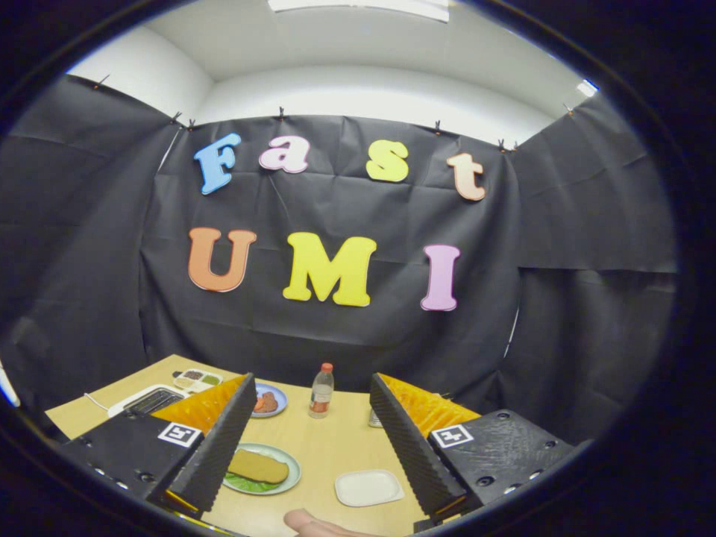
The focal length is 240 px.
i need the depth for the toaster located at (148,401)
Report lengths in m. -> About 0.285 meters from the camera.
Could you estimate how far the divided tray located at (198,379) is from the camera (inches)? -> Maybe 24.8 inches.
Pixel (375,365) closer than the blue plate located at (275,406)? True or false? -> false
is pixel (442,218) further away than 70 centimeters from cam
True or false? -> true
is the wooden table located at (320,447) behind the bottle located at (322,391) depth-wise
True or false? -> false
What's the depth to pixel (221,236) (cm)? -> Around 90.5 centimeters.
